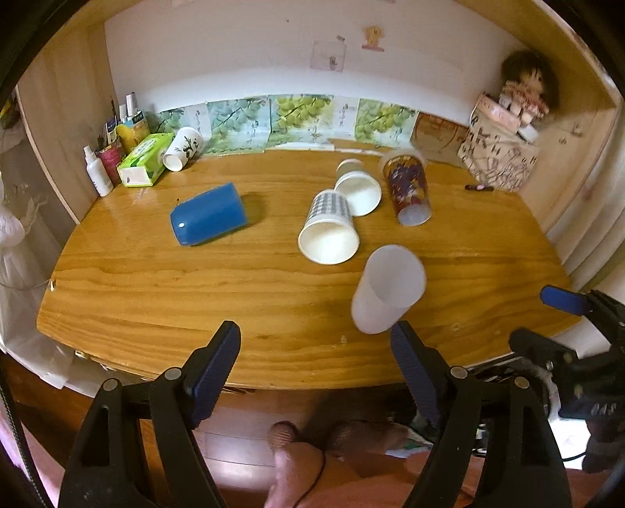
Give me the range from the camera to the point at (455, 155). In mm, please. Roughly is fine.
542 mm
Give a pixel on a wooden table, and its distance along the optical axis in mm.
(156, 289), 277 mm
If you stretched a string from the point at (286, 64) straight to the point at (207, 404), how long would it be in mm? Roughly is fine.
570 mm
